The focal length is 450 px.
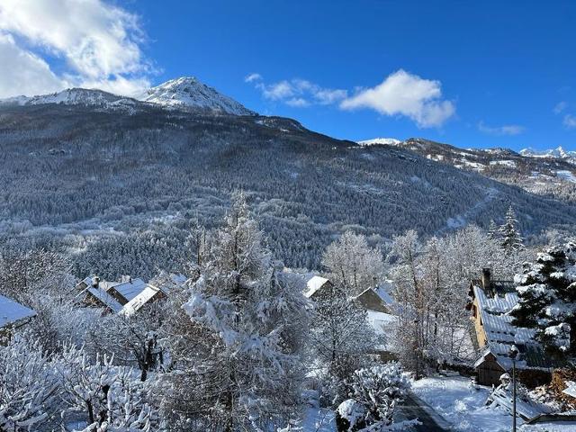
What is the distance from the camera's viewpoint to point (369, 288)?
63812mm

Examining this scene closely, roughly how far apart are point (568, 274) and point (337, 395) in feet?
45.9

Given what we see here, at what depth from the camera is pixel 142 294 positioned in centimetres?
5922

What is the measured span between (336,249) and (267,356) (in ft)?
219

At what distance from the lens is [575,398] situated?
70.0 feet

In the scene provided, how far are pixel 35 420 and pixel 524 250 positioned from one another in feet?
243

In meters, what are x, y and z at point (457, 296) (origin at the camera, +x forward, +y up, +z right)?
(44.41, -8.03, 16.90)

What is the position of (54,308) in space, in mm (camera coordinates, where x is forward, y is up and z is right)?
(29016, -6006, -15205)

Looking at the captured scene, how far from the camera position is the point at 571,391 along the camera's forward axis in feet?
69.9

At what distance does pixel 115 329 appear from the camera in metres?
32.5

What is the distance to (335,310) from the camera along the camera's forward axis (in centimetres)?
3170

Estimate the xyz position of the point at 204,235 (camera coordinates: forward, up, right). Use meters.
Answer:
(15.61, -0.68, -2.92)

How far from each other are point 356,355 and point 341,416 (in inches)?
465

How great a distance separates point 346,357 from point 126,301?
46100 millimetres

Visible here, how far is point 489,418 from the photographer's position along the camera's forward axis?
23.4m

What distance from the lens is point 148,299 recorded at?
54281 mm

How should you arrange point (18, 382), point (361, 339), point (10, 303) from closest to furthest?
point (18, 382) < point (10, 303) < point (361, 339)

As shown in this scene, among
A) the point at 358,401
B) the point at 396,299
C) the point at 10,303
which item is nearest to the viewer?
the point at 358,401

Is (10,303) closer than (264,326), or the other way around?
(264,326)

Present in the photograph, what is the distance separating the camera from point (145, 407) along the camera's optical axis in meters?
13.0

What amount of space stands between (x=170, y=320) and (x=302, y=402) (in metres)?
5.52

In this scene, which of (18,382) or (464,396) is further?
(464,396)

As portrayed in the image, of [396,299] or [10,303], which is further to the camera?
[396,299]
